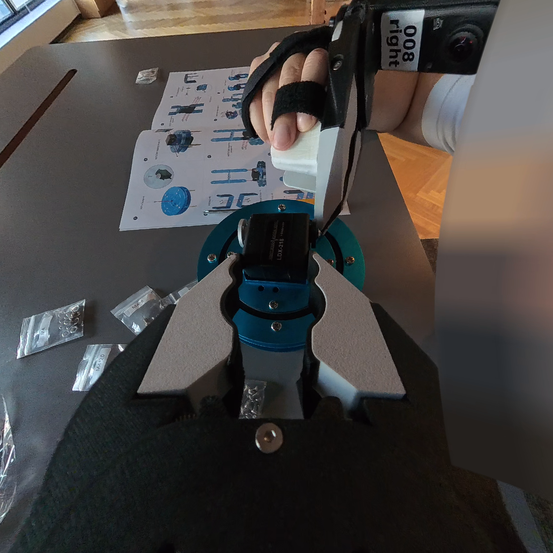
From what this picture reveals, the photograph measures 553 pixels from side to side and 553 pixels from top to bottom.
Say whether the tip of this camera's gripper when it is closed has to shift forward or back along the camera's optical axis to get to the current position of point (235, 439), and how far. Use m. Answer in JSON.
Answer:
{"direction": "back", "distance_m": 0.103}

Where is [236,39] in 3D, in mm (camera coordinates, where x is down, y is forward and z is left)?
(-561, 549, 94)

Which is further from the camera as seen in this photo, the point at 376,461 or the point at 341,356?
the point at 341,356

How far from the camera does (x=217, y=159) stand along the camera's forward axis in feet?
1.077

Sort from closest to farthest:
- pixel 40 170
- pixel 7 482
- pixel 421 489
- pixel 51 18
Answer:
pixel 421 489, pixel 7 482, pixel 40 170, pixel 51 18

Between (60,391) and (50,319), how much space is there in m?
0.075

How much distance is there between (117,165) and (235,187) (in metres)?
0.193

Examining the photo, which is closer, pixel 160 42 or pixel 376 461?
pixel 376 461

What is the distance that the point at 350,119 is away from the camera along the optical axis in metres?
0.158

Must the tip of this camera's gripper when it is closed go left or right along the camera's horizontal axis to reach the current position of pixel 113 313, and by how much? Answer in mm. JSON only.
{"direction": "left", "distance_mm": 161}

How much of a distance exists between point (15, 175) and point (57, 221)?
0.143 meters

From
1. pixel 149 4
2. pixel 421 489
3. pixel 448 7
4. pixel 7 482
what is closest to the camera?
pixel 421 489

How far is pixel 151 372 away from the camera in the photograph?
68 millimetres

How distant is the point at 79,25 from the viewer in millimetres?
4037

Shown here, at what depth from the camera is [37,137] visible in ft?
1.283

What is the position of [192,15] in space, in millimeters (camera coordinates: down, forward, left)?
(-4524, 4020, 1455)

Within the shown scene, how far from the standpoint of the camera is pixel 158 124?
0.391m

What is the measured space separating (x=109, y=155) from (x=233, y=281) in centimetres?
39.6

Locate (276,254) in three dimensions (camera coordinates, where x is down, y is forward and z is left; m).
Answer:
(-0.013, 0.141, 0.000)

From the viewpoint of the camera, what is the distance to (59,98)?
1.485 ft

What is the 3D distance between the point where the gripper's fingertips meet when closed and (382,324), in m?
0.085

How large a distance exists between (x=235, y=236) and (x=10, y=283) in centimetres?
27.6

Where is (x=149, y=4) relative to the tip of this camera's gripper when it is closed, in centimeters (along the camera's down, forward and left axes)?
(-511.0, 421.8, 239.0)

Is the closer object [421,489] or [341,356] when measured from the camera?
[421,489]

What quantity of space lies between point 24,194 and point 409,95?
0.527 m

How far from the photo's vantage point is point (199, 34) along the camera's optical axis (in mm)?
571

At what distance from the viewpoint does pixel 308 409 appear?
189 millimetres
